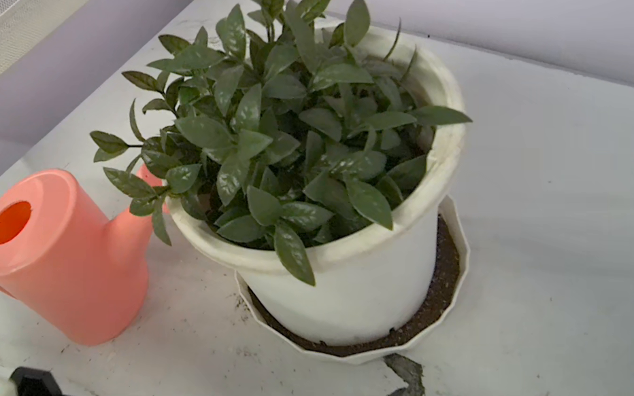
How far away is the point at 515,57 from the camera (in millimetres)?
473

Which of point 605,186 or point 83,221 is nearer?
point 83,221

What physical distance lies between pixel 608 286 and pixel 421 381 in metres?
0.122

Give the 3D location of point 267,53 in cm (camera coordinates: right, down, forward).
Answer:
(-2.7, -7.2, 24.3)

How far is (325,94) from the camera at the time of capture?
0.237 metres

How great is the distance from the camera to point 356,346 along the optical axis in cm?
32.9

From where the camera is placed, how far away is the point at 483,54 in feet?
1.548

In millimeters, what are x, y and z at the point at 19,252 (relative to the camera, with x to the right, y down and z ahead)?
(-211, 38, 287)

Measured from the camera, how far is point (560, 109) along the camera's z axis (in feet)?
1.379

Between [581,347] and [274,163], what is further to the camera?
[581,347]

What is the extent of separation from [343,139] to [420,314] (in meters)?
0.147

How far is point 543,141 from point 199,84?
0.279 meters

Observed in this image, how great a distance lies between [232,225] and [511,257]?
21.8 cm

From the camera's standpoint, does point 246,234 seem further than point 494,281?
No

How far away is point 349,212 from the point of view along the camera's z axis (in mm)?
225

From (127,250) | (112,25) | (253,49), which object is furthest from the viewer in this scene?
(112,25)

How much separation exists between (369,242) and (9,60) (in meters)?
0.431

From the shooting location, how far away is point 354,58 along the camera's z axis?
0.755ft

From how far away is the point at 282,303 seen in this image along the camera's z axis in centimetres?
29.1

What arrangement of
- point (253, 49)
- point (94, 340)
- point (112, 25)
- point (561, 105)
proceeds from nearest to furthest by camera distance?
point (253, 49), point (94, 340), point (561, 105), point (112, 25)

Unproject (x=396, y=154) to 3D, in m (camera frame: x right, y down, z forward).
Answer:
(0.037, -0.021, 0.254)

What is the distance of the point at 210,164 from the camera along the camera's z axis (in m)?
0.237

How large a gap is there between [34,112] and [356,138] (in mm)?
550
